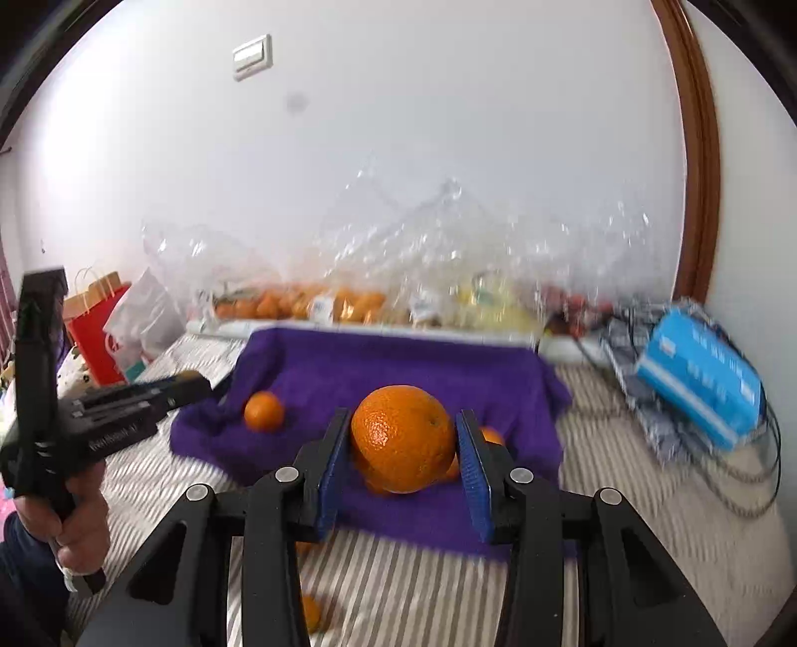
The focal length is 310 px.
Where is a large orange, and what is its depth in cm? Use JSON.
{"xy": [403, 438], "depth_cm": 9.7}
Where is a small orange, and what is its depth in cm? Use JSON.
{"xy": [263, 411], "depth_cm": 26.6}
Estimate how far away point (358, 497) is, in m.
0.180
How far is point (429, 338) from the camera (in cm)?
34.5
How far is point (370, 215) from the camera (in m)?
0.415
